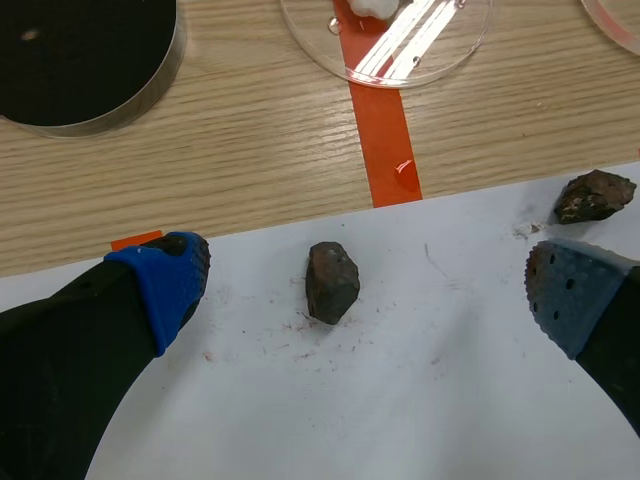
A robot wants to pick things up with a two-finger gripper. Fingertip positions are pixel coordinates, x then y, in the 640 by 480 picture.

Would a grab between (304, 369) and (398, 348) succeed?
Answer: No

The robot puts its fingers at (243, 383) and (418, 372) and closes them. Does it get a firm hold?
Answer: No

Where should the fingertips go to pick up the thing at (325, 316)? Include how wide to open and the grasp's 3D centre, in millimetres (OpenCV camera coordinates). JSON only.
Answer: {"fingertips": [[279, 282], [387, 283]], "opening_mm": 40, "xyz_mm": [4, 13, 144]}

